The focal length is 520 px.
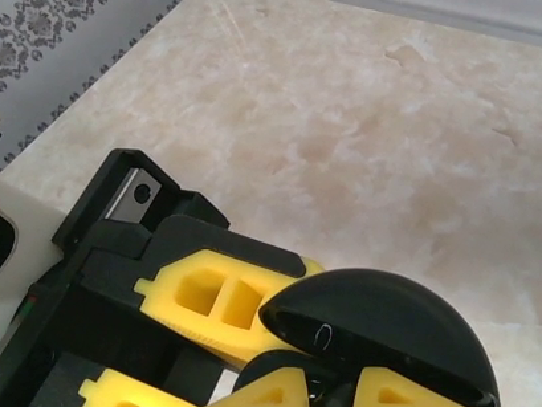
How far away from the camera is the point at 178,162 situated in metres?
0.57

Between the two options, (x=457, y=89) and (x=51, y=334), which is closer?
(x=51, y=334)

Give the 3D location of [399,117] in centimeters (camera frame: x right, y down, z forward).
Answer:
(12.5, -8.4, 49.6)

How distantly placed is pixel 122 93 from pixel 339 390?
2.084ft

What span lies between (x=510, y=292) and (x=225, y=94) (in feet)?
1.24

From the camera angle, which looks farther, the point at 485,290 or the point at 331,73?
the point at 331,73

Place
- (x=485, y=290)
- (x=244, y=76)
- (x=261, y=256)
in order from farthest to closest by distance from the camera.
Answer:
(x=244, y=76) > (x=485, y=290) > (x=261, y=256)

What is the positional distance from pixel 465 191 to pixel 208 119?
0.970ft

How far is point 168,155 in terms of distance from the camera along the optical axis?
57.8 cm

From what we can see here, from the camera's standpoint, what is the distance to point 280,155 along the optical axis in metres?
0.52

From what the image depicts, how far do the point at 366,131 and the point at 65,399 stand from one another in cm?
42.2

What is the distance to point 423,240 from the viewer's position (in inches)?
16.32

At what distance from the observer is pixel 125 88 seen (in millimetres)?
677

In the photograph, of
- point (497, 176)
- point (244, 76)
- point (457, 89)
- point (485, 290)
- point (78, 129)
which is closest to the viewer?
point (485, 290)

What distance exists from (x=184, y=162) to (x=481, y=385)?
497 millimetres

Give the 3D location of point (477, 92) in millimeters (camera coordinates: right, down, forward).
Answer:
(198, -107, 480)

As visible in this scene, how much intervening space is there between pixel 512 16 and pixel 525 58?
0.07 metres

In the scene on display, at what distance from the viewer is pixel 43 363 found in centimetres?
13.3

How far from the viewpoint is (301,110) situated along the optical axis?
0.55 m

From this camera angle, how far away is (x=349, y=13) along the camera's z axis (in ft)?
2.00

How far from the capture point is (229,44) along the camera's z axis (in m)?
0.66

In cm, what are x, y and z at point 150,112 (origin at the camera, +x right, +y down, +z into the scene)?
(-14.0, -10.8, 63.1)

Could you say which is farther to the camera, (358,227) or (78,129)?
(78,129)
